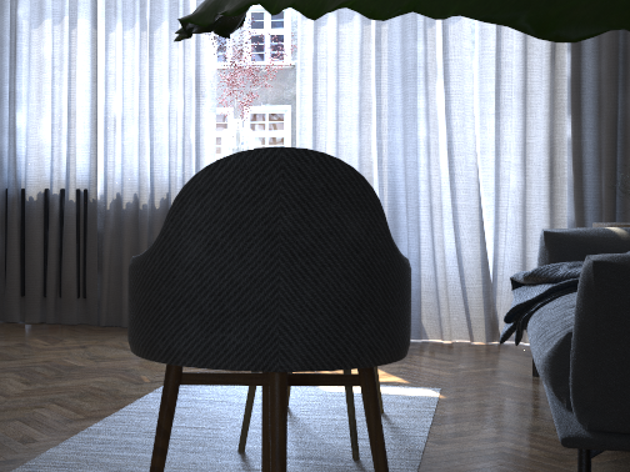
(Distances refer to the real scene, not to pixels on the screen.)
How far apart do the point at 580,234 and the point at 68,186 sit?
2795 millimetres

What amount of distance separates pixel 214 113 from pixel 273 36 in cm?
63

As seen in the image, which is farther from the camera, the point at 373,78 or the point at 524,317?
the point at 373,78

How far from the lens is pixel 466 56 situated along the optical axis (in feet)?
18.2

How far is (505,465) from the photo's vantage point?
9.95ft

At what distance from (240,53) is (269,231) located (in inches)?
144

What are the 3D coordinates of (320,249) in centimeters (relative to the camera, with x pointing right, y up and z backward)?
(1, -3, -225)

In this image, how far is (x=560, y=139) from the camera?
215 inches

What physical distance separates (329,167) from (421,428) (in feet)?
4.79

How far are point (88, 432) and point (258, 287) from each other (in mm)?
1255

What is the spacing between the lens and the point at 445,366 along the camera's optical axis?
4758mm

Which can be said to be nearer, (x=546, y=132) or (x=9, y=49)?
(x=546, y=132)

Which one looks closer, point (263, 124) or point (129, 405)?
point (129, 405)

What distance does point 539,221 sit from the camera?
5523mm

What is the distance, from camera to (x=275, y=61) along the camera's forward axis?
611 cm

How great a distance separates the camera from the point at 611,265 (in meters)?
2.32

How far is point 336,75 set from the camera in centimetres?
566

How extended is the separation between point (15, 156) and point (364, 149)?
192cm

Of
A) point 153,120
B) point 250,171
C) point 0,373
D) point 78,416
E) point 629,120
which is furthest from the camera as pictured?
point 153,120

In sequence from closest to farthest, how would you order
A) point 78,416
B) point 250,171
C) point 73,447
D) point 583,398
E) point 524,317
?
point 250,171 → point 583,398 → point 73,447 → point 78,416 → point 524,317

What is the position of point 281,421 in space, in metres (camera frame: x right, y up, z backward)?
(-0.07, -0.38, -2.29)

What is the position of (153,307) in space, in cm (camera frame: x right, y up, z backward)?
(-35, -15, -235)

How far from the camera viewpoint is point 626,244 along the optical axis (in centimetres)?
432
